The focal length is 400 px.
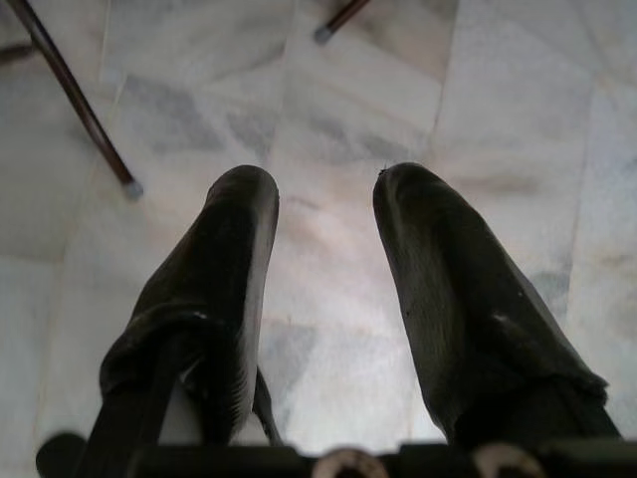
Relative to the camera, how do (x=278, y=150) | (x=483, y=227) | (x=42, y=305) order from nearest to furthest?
(x=483, y=227)
(x=42, y=305)
(x=278, y=150)

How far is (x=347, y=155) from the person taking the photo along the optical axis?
0.742 meters

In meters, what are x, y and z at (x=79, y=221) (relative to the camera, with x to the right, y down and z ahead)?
(-0.380, -0.020, 0.639)

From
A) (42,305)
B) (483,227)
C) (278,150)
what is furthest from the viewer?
(278,150)

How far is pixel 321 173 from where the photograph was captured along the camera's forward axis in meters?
0.731

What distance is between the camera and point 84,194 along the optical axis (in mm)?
651

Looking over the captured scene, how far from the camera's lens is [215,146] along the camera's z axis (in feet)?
2.344

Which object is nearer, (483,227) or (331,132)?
(483,227)

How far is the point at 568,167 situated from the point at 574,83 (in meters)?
0.196

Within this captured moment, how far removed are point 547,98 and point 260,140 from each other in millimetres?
629

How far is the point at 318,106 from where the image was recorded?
30.30 inches

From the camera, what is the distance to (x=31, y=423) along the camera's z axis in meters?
0.542

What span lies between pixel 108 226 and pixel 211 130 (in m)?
0.240

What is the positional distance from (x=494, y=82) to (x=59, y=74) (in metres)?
0.803

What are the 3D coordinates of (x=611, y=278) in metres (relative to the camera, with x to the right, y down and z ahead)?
(0.629, 0.094, 0.842)

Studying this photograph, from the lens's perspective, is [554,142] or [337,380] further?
[554,142]

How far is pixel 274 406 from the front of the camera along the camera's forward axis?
0.609m

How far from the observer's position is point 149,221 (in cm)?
65.5

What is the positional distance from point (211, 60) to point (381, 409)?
70.1 cm

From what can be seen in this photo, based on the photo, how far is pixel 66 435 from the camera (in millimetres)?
548

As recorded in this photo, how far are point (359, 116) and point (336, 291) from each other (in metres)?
0.348

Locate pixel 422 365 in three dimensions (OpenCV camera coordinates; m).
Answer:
(0.020, 0.024, 0.073)

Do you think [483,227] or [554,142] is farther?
[554,142]
